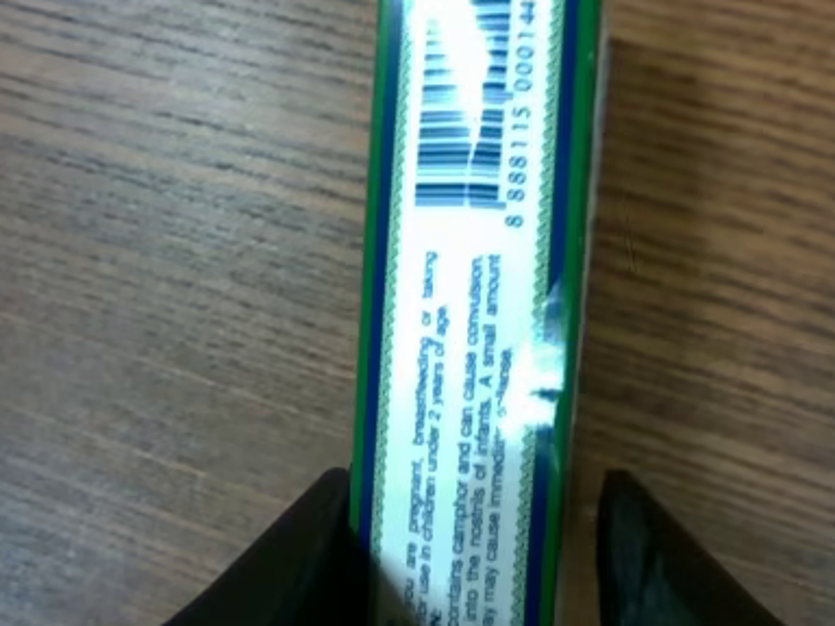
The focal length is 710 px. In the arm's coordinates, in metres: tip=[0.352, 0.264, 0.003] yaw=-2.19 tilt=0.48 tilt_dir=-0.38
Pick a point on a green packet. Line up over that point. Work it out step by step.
Green packet: pixel (492, 31)
Where the gripper would land: (476, 502)
Offset right in the picture ≈ 0.004 m
Offset up in the picture ≈ 0.057 m
Picture right, in the arm's axes = (cos(yaw), sin(yaw)) = (cos(-2.19), sin(-2.19)) = (-0.580, -0.814)
Picture up, in the arm's axes = (-sin(yaw), cos(yaw)) = (0.814, -0.580)
Move = offset right * picture right + offset up * picture up = 0.004 * (-0.580, -0.814) + 0.057 * (0.814, -0.580) = (0.044, -0.036) m
Target = tip + move = (0.352, 0.264) + (0.044, -0.036) = (0.396, 0.228) m
Distance to move = sqrt(0.044^2 + (-0.036)^2) = 0.057 m
Lined up before the move (within 0.02 m)? 0.057 >= 0.02, so no
